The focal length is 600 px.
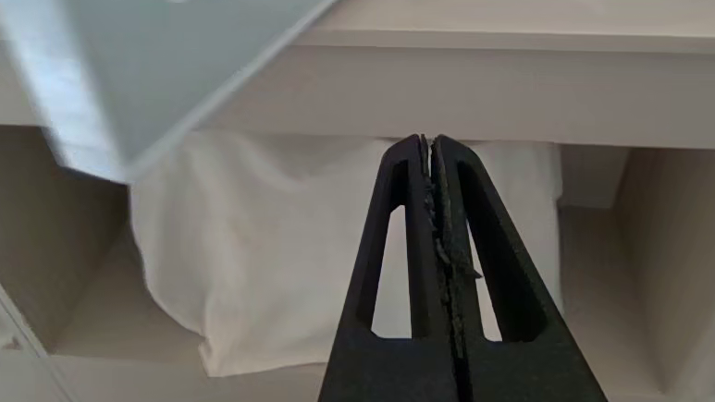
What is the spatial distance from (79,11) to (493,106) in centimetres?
31.7

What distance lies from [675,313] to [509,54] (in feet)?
1.52

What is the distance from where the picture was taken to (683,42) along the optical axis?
40.6 cm

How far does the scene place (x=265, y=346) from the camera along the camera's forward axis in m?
0.77

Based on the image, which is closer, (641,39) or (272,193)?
(641,39)

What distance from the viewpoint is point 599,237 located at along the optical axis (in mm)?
913

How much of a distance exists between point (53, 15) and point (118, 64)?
33 mm

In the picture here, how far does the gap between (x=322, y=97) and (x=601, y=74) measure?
0.698 feet

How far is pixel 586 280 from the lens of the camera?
859 millimetres

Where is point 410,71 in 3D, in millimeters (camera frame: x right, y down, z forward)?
(40, -98, 451)

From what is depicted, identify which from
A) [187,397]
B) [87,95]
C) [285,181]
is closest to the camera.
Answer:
[87,95]

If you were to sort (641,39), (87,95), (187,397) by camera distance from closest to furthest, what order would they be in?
(87,95)
(641,39)
(187,397)

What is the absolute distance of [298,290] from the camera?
744mm

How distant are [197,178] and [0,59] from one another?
0.24 metres

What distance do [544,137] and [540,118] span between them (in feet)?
0.07

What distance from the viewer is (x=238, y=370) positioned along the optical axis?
0.77 m

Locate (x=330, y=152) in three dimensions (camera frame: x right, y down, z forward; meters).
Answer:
(-0.028, -0.053, 0.642)

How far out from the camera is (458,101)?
466 mm

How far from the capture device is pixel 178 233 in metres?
0.73

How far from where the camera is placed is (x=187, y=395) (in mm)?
846

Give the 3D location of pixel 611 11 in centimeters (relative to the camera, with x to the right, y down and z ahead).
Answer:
(19.0, -14.1, 43.6)

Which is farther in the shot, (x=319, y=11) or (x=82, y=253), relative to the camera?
(x=82, y=253)

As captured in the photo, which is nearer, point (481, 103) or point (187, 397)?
point (481, 103)
